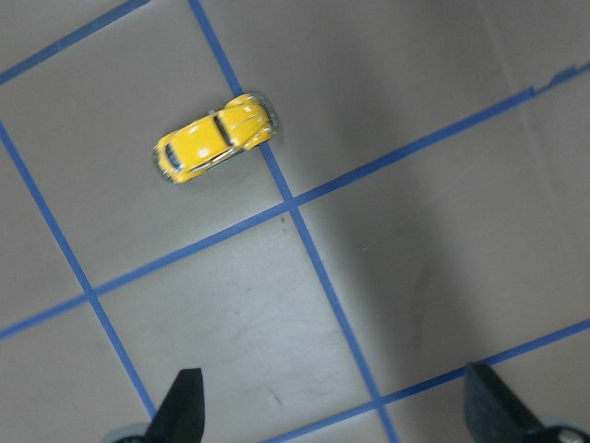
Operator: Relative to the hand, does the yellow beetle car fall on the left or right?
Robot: left
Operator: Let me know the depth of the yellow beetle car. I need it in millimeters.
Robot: approximately 401 mm
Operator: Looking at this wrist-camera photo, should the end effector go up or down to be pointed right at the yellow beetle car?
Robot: up
